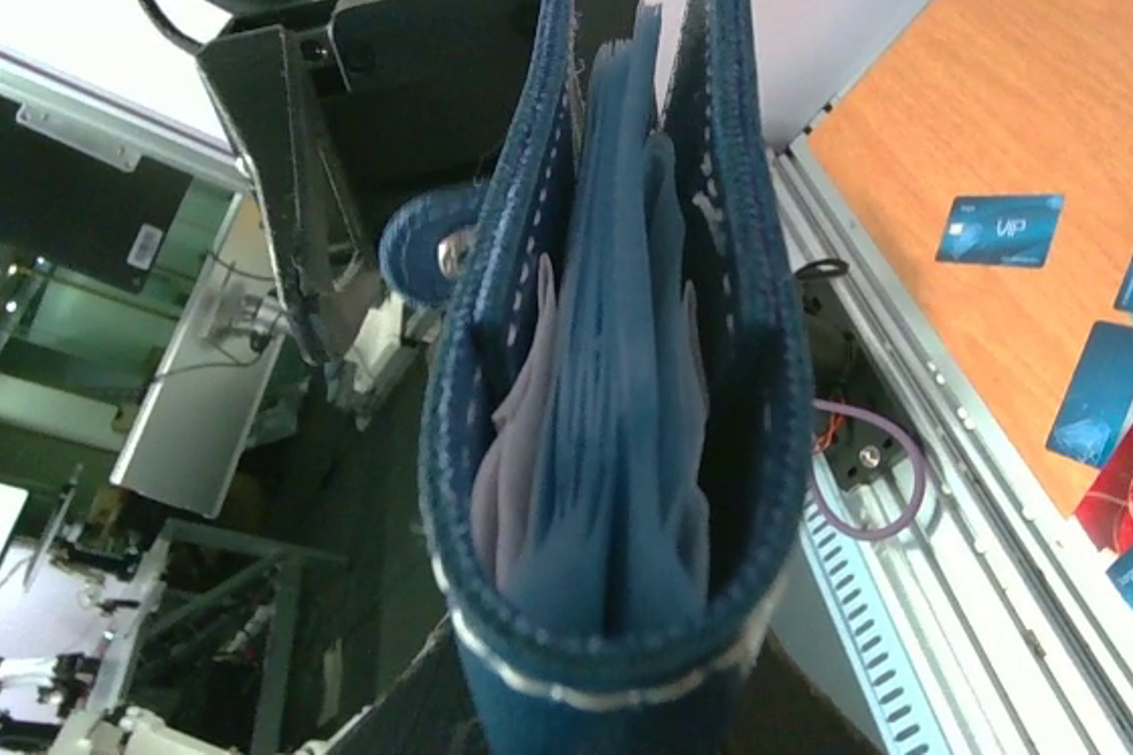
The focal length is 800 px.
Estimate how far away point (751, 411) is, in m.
0.06
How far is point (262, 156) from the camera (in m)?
0.16
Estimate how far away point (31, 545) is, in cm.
300.1
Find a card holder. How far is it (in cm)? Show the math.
Pixel: (731, 274)
Edge pixels: (442, 341), (804, 341)
Size in pixels = 804 - 442 = 362 px
True size ≈ 2.8 cm
Depth = focal length * true size / size in pixels = 800 * 2.8 / 362 = 6.2 cm
